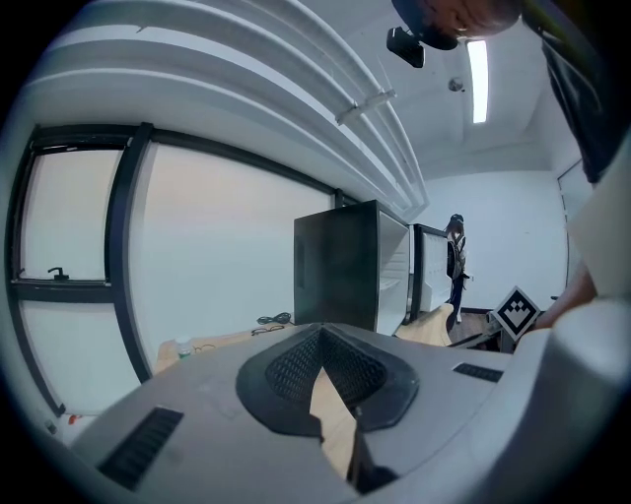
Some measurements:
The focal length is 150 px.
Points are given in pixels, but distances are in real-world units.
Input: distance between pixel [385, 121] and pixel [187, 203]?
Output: Pixel [187, 203] lies at a distance from pixel [385, 121] of about 138.7 cm.
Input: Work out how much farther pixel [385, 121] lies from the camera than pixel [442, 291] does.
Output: The camera's distance to pixel [385, 121] is greater than its distance to pixel [442, 291] by 11.9 cm.
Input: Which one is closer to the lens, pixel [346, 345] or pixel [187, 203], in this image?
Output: Between pixel [346, 345] and pixel [187, 203], the one closer to the camera is pixel [346, 345].
